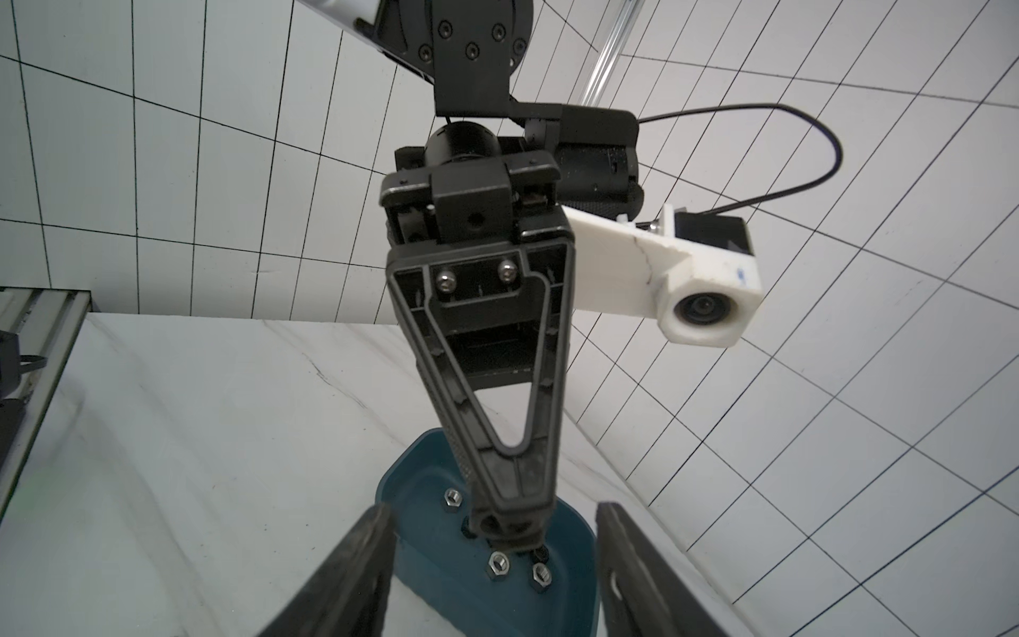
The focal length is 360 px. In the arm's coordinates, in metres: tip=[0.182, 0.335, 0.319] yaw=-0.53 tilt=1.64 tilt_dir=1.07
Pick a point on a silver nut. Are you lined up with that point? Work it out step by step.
Silver nut: at (539, 571)
Where the gripper would land if lowered straight down: (497, 523)
Error right in the picture ~ 0.169 m
Error up in the picture ~ 0.215 m, after correcting for the viewing angle (in raw pixels, the point is below the landing spot)
Picture right, in the arm's axes = (cos(yaw), sin(yaw)) = (cos(-0.53), sin(-0.53)) = (0.863, -0.506)
Picture up, in the arm's axes = (-sin(yaw), cos(yaw)) = (0.506, 0.863)
Move = error right * picture right + error up * picture up = 0.169 * (0.863, -0.506) + 0.215 * (0.506, 0.863) = (0.255, 0.100) m
New position = tip + move = (0.182, 0.335) + (0.255, 0.100) = (0.437, 0.435) m
Length of the move = sqrt(0.255**2 + 0.100**2) = 0.274 m
Lined up (within 0.02 m)? 0.274 >= 0.02, so no
